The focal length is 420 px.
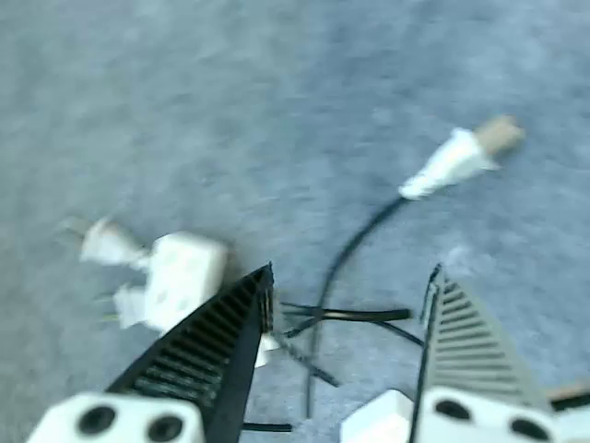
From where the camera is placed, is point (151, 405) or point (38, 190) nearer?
point (151, 405)

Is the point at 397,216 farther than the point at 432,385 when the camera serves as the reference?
Yes

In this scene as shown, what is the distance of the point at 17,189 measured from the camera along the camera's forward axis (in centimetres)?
22.1

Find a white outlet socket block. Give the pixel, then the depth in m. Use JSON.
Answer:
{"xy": [182, 269], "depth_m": 0.208}

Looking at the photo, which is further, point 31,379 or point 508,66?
point 31,379

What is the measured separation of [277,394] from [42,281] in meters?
0.157

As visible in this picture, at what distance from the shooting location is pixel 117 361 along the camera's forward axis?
0.871 ft

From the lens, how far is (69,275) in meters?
0.241

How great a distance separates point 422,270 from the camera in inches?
8.73

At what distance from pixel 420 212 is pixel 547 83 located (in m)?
0.077

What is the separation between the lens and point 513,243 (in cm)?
21.1

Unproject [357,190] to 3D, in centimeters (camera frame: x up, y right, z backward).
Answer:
(1.6, 3.1, -20.6)

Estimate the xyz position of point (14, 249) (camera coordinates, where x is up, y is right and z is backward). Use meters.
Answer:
(-0.015, -0.159, -0.237)

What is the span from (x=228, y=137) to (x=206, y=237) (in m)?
0.057

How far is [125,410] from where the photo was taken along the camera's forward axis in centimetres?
7.3

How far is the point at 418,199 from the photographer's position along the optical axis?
0.674 ft

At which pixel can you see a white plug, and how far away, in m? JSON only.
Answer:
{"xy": [106, 244], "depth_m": 0.218}

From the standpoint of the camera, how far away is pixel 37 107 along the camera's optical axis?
0.660ft

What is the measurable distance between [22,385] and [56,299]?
84 mm
